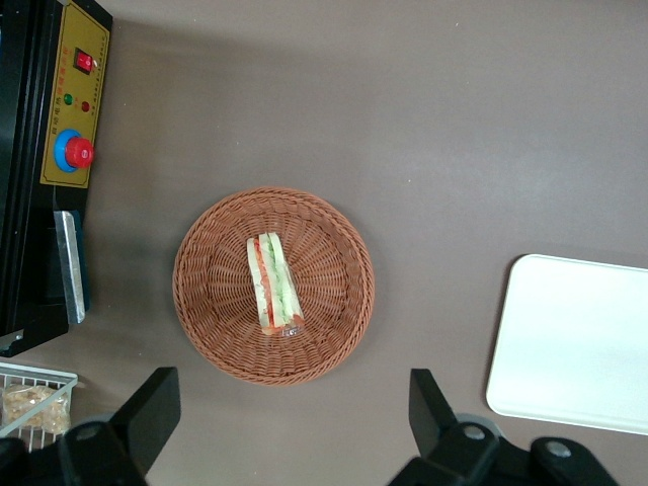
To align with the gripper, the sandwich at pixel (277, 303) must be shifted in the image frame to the right.
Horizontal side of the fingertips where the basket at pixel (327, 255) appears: right
